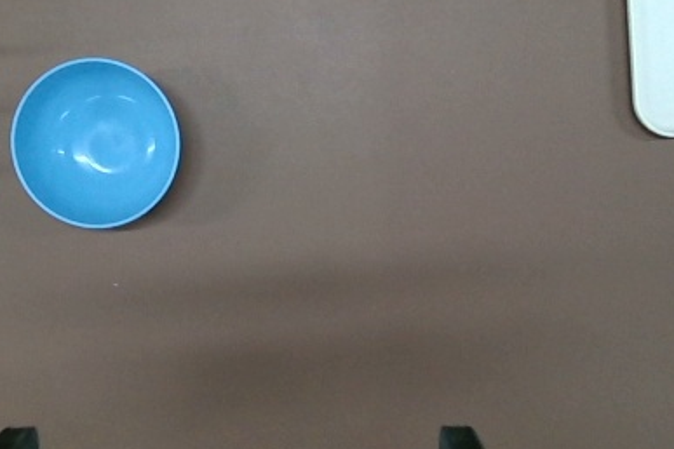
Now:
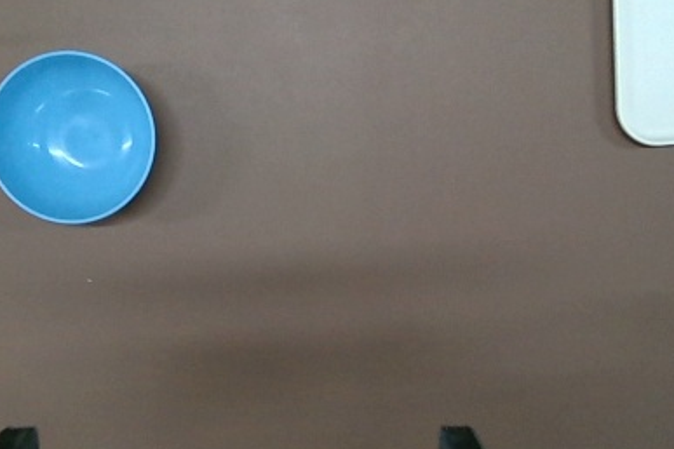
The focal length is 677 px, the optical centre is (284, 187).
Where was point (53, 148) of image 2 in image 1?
[77, 154]
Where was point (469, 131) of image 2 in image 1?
[488, 127]
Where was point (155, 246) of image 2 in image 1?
[180, 248]
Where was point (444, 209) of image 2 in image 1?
[465, 205]
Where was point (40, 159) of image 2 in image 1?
[66, 165]
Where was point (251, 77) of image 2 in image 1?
[271, 79]
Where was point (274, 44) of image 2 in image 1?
[293, 46]
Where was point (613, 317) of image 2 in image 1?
[636, 308]
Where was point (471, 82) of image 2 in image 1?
[488, 79]
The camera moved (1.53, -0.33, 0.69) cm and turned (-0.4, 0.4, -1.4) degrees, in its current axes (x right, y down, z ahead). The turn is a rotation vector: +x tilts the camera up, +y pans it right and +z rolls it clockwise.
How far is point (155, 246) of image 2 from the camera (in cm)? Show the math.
Same point in image 1: (180, 248)
Lens distortion: small
Corrected for the turn = (180, 248) rotated by (0.4, -0.4, 1.4) degrees = (174, 241)
Parallax in x = 174 - 155 = 19 px
Pixels from centre = 174 - 284 = -110 px
Depth = (focal length * move right - pixels from centre * move ahead) / parallax = (677 * 1.53 - (-110) * 0.69) / 19 = (1035.81 - (-75.9)) / 19 = 1111.71 / 19 = 58.5 cm
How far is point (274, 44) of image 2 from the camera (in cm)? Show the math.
Same point in image 1: (293, 46)
Lens distortion: small
Corrected for the turn = (293, 46) rotated by (0.4, -0.4, 1.4) degrees = (292, 41)
Parallax in x = 292 - 274 = 18 px
Pixels from centre = 292 - 284 = 8 px
Depth = (focal length * move right - pixels from centre * move ahead) / parallax = (677 * 1.53 - 8 * 0.69) / 18 = (1035.81 - 5.52) / 18 = 1030.29 / 18 = 57.2 cm
